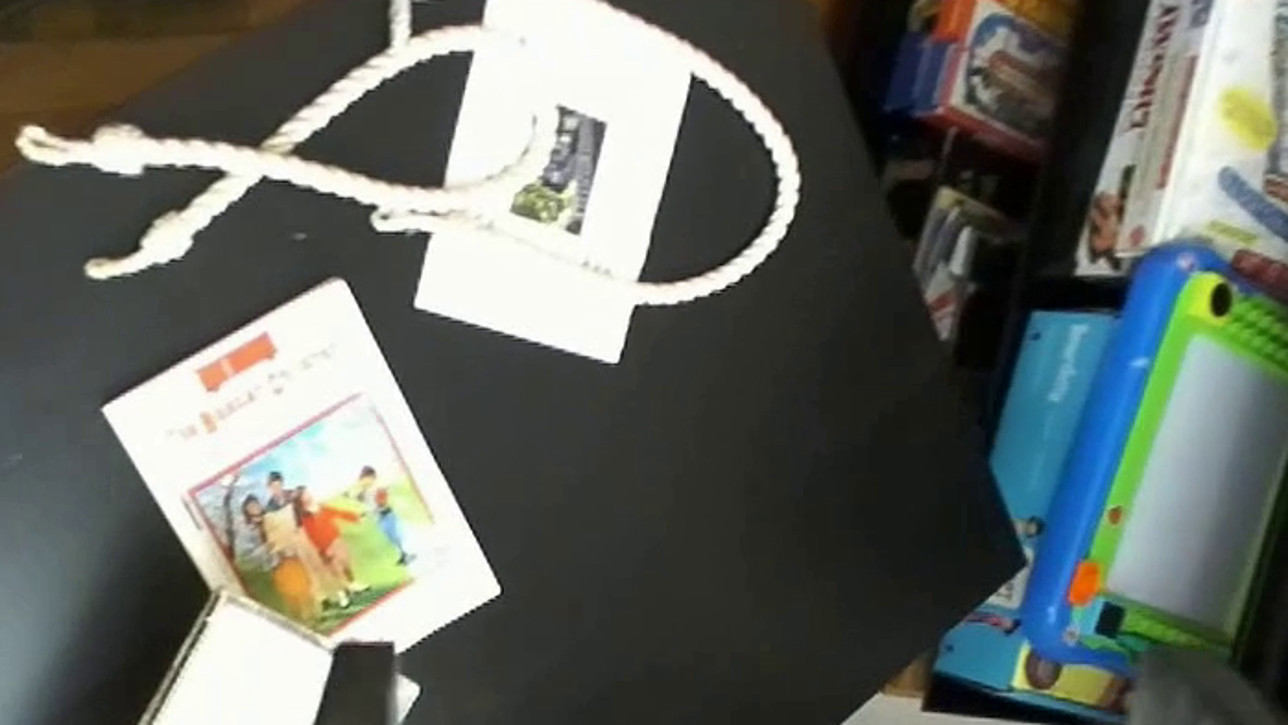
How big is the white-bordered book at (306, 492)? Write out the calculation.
Actual size ≈ 18.3 cm
Opposite edges: (221, 341), (392, 643)
Size in pixels = √((392 − 221)² + (643 − 341)²) = 347 px
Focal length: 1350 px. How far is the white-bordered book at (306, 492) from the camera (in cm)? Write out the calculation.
Distance from the camera = focal length × actual size ÷ size in pixels = 1350 × 18.3 ÷ 347 = 71.2 cm
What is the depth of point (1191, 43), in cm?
103.6
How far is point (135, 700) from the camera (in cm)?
68.9
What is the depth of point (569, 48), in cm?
72.4
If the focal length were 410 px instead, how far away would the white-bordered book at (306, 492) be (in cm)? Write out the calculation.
Distance from the camera = focal length × actual size ÷ size in pixels = 410 × 18.3 ÷ 347 = 21.6 cm
